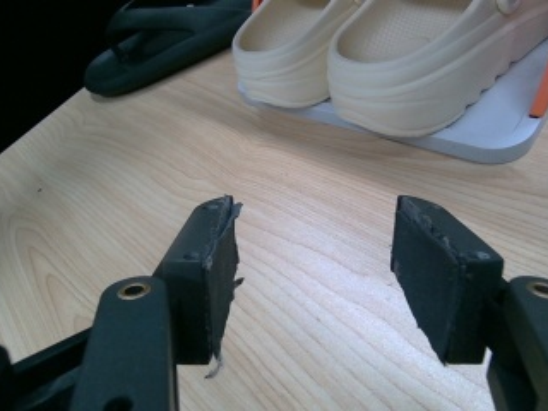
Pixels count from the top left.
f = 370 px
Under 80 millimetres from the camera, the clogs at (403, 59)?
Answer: No.
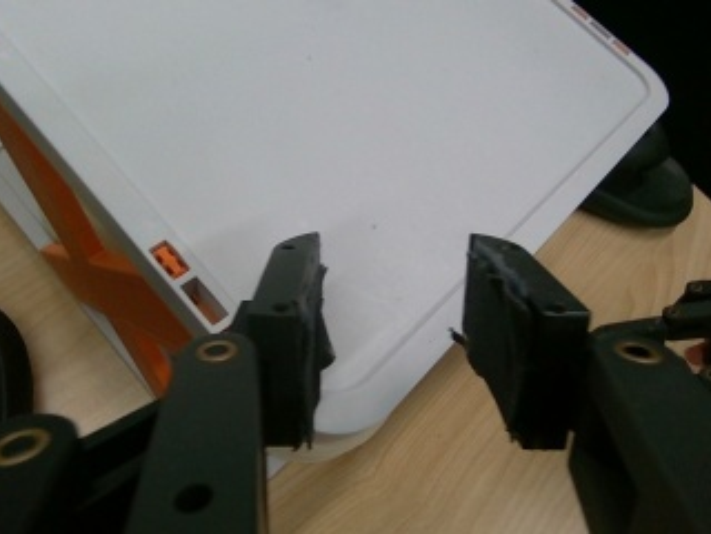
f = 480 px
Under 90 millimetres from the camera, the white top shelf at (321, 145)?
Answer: No.
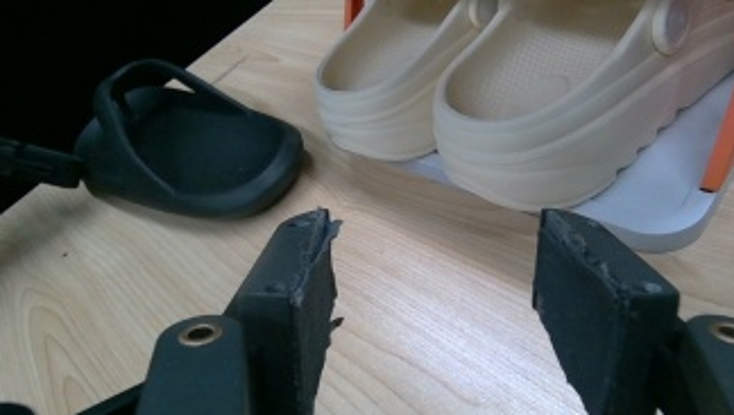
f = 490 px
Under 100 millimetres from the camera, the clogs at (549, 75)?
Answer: No.
